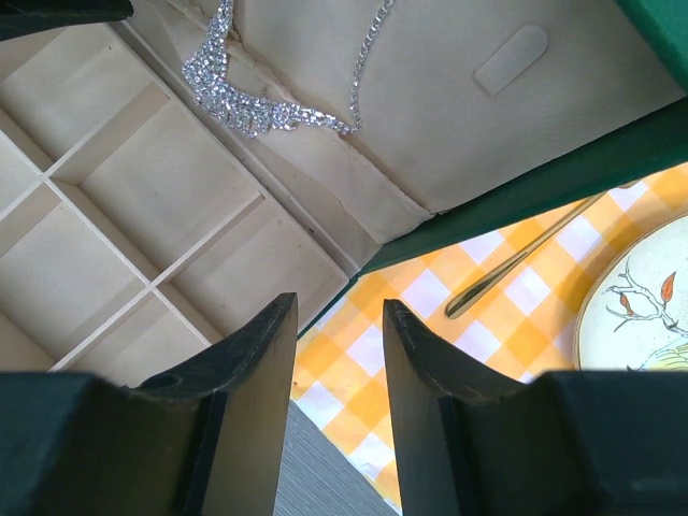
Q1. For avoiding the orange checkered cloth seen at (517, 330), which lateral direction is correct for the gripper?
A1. Left

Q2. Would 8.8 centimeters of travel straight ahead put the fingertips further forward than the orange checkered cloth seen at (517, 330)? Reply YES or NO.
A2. YES

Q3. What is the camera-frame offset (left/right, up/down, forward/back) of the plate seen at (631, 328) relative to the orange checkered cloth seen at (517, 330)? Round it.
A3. Right: 8 centimeters, up: 0 centimeters, forward: 0 centimeters

